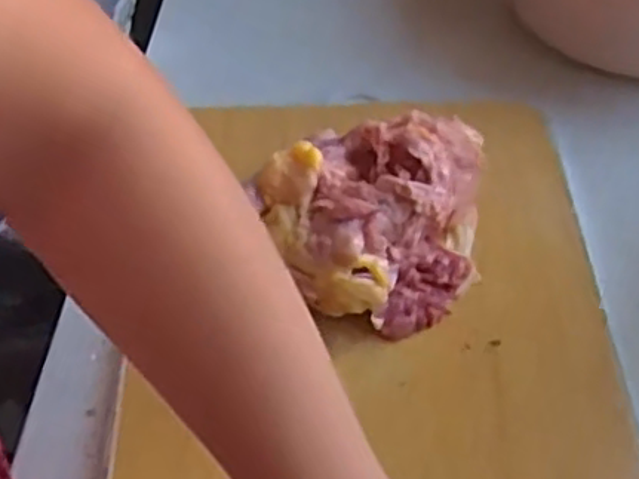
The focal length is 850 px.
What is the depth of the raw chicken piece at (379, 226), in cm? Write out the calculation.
Edges: (247, 189), (479, 189)
Real span ≈ 14.6 cm
Span in pixels = 479 − 247 = 232 px
Distance = focal length × real span / span in pixels = 850 × 14.6 / 232 = 53.5 cm
